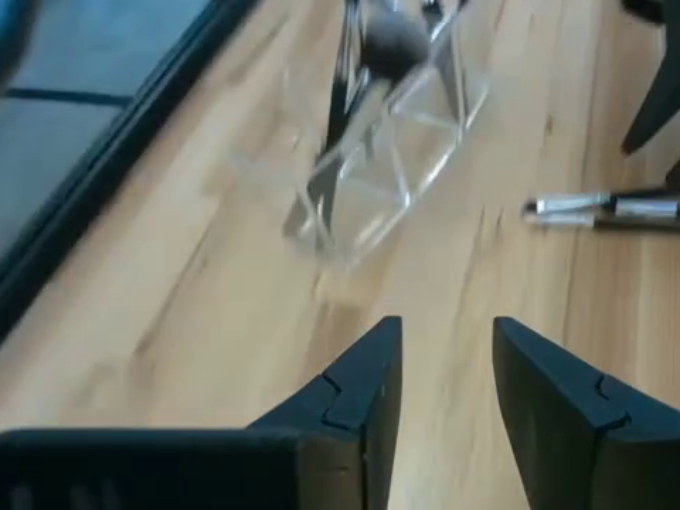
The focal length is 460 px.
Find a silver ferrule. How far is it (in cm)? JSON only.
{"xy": [629, 207], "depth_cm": 25.3}
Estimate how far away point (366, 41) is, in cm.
19.0
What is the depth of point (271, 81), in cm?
37.7
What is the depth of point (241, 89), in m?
0.378
